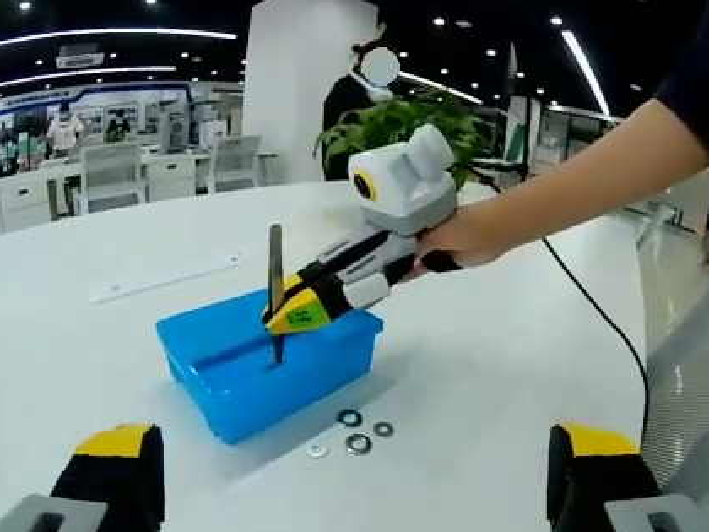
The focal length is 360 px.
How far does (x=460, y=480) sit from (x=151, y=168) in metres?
2.688

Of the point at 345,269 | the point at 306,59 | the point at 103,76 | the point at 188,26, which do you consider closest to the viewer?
the point at 345,269

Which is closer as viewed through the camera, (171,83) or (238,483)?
(238,483)

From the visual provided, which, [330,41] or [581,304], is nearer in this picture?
[581,304]

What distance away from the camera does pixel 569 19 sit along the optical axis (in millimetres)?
2763

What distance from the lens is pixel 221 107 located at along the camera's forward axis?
5.467 meters

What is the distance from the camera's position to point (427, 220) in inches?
10.58

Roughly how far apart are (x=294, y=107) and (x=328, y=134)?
97.70 inches

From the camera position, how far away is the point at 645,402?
0.863 feet

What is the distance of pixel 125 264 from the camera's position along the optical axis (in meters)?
0.497

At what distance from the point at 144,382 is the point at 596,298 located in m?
0.659

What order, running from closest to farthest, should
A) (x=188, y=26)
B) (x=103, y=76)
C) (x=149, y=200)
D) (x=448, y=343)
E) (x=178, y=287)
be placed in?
(x=448, y=343)
(x=178, y=287)
(x=149, y=200)
(x=188, y=26)
(x=103, y=76)

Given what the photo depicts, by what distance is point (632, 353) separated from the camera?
35.0 cm

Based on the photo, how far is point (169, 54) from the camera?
4.523 metres

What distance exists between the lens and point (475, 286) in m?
0.529

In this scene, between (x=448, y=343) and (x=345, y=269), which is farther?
(x=448, y=343)

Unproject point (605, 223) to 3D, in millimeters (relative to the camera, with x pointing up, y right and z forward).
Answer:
(192, 1126, 1307)

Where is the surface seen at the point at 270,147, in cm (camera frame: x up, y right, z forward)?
(115.7, -81.6, 328.9)

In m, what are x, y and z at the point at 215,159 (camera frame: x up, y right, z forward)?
(0.862, -1.124, 2.639)

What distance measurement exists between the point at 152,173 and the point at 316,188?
1.699 metres

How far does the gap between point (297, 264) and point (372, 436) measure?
0.354m

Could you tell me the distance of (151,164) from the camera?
7.267 feet

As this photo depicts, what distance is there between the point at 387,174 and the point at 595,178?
165 mm
